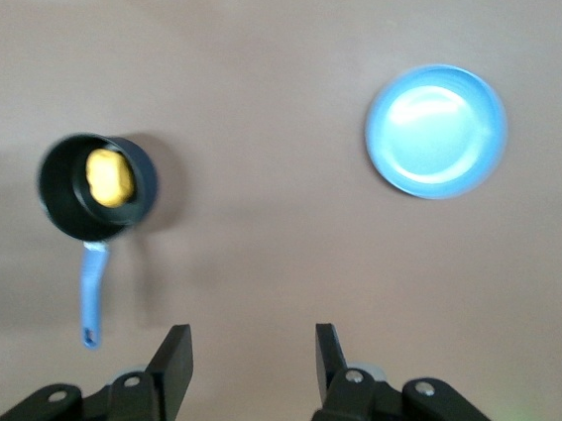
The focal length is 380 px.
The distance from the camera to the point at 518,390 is 26 inches.
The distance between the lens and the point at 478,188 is 24 inches.
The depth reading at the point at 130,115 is 25 inches.
